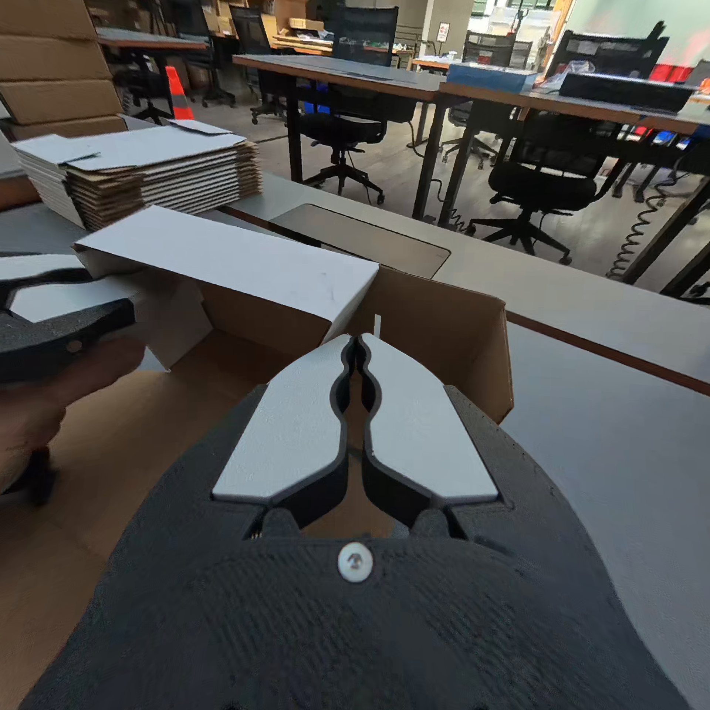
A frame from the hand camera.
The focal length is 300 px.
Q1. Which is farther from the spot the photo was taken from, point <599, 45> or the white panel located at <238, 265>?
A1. Point <599, 45> is deeper.

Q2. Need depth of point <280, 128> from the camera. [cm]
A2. Depth: 376.4 cm.

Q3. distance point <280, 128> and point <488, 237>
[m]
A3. They're about 3.386 m apart.

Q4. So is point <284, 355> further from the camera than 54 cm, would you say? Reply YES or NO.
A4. NO

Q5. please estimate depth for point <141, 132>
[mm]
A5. Somewhere near 441 mm.

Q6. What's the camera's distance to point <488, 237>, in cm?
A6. 182.0 cm, roughly.

